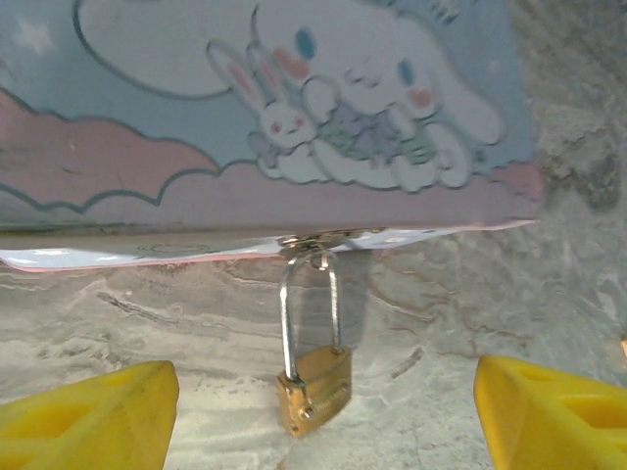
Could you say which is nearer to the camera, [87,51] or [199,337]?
[87,51]

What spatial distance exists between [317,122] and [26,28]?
5.6cm

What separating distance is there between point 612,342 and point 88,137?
39.3 centimetres

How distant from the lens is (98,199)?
0.062 m

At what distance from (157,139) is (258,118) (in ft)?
0.073

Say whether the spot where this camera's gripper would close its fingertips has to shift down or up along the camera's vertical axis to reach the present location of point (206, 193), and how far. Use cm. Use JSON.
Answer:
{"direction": "up", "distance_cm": 4.2}

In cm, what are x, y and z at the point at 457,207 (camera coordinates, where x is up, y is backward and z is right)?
(0.8, -11.2, 4.3)

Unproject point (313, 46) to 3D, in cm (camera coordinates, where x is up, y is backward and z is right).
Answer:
(4.7, -9.6, 0.1)

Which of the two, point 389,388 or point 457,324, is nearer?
point 389,388

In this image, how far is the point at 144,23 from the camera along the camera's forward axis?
73 millimetres

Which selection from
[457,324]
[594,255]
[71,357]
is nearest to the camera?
[71,357]

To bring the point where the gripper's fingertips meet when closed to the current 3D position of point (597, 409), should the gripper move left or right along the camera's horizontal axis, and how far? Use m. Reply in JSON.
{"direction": "right", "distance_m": 0.050}

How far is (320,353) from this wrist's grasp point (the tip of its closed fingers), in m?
0.052

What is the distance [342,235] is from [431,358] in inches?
4.97

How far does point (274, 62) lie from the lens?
0.289 feet

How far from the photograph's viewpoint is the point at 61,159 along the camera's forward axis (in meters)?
0.060

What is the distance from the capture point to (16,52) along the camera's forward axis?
2.38 inches

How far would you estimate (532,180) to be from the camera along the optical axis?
0.139 m

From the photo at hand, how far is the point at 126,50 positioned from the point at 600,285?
384mm

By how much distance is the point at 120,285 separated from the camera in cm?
12.9

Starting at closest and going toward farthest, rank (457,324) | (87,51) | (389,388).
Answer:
(87,51) < (389,388) < (457,324)

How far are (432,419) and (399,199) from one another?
0.143 metres

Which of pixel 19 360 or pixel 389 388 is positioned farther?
pixel 389 388

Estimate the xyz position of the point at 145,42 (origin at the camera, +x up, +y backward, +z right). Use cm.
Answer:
(3.7, -7.2, -3.1)

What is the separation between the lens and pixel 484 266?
0.781ft

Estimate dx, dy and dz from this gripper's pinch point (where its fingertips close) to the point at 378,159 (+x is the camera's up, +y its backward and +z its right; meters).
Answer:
(0.054, -0.006, 0.015)

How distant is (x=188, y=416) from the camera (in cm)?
13.2
